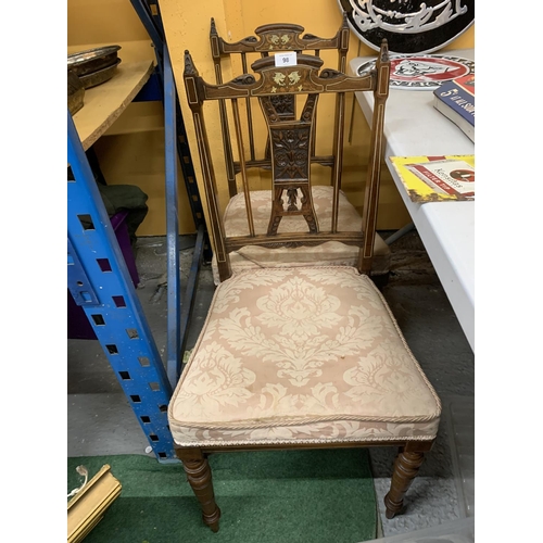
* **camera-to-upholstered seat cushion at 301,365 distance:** 98 centimetres.
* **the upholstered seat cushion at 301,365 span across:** 43 centimetres.
